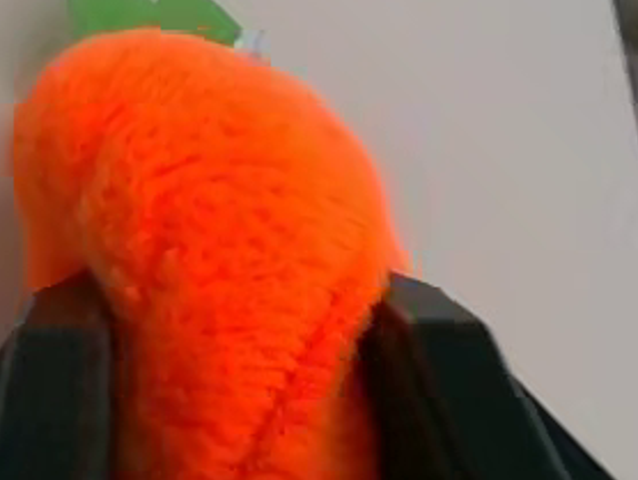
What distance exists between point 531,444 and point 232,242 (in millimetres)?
27

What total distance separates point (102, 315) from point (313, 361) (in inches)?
0.71

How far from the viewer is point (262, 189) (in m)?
0.078

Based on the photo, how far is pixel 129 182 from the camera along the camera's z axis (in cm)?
7.7

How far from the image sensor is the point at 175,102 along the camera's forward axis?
0.268ft

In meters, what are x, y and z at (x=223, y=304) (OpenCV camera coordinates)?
(-0.008, 0.005, 0.073)

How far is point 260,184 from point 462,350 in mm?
21

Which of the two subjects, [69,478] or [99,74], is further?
[99,74]

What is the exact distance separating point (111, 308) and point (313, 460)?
0.068 ft

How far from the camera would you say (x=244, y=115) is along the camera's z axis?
3.20 inches

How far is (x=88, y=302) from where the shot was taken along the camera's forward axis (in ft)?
0.257

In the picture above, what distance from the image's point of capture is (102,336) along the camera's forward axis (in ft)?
0.234

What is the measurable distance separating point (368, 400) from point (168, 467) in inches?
0.69

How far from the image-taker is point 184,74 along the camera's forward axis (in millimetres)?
84

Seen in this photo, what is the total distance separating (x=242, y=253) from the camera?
0.246 feet

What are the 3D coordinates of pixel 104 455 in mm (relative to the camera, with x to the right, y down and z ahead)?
(-15, 15, 61)

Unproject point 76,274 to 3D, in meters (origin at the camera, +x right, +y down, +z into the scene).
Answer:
(-0.023, 0.003, 0.084)

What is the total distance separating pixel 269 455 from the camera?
0.070 metres
